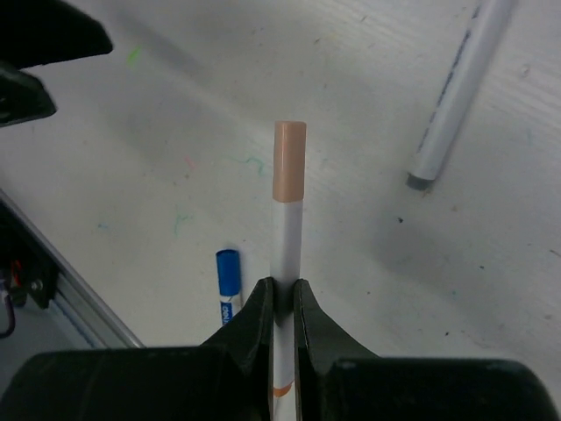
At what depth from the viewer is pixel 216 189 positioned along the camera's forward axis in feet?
0.807

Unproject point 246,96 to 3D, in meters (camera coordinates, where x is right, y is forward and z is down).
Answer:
(-0.026, 0.218, -0.075)

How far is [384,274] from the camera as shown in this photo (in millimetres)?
195

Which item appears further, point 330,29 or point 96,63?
point 96,63

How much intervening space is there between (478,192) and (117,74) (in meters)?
0.275

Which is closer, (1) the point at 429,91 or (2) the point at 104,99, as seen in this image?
(1) the point at 429,91

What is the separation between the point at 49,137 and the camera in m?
0.350

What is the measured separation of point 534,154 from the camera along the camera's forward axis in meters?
0.148

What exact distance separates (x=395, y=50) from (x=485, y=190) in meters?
0.080

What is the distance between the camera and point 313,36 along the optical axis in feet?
0.615

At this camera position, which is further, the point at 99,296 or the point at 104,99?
the point at 99,296

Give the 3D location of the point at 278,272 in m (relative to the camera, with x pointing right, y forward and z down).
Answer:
(-0.004, 0.139, 0.023)

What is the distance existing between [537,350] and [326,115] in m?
0.159

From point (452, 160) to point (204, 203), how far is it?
16.8 cm

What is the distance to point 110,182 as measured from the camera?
31.2 cm

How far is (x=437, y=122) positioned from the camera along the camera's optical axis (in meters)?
0.159

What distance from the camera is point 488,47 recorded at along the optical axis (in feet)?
0.482

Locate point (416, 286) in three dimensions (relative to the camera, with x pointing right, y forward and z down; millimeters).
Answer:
(70, 187, 38)

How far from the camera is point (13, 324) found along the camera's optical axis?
0.466 meters

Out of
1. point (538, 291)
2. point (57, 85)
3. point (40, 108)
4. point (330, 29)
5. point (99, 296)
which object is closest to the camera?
point (40, 108)

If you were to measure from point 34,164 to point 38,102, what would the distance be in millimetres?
330

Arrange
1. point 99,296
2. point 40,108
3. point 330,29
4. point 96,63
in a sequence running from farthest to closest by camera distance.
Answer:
point 99,296 → point 96,63 → point 330,29 → point 40,108

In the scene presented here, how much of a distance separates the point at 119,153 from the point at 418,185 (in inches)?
9.68
